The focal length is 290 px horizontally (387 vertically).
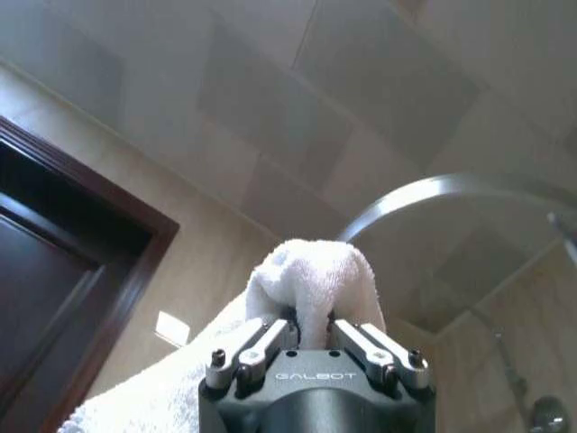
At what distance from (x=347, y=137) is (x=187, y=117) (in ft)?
2.120

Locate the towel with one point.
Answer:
(311, 271)

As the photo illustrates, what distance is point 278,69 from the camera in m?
1.037

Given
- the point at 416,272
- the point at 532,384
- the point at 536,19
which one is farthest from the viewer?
the point at 416,272

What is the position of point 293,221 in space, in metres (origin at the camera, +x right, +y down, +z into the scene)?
(0.004, 0.002, 1.328)

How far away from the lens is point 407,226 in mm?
1186

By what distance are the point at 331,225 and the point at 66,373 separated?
1011 millimetres

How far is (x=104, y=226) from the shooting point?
3.661 ft

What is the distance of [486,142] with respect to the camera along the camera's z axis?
1.001 m

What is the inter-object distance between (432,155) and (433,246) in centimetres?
30.1

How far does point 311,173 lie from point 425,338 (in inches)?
33.77

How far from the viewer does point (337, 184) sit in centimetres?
120.2

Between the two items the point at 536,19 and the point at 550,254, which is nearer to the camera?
the point at 536,19

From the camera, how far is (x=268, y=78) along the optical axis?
105.7 cm

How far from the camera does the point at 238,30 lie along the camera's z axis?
3.286ft

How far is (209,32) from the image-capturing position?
3.356ft

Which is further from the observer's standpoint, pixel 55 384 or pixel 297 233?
pixel 297 233

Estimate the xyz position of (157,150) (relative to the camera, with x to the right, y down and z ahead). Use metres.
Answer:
(-0.594, -0.232, 1.279)
